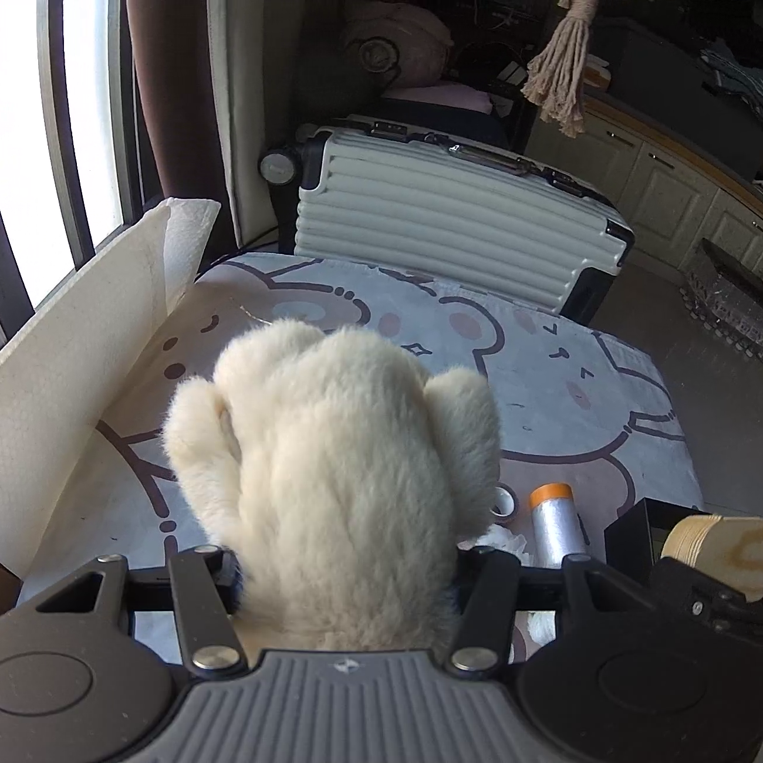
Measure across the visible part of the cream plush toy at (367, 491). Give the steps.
True span ~ 8.8 cm
Opposite edges: (181, 490), (494, 493)
Apparent span = sqrt((494 - 181)**2 + (493 - 490)**2) = 313 px
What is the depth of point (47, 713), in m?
0.040
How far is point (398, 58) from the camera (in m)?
0.539
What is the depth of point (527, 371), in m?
0.524
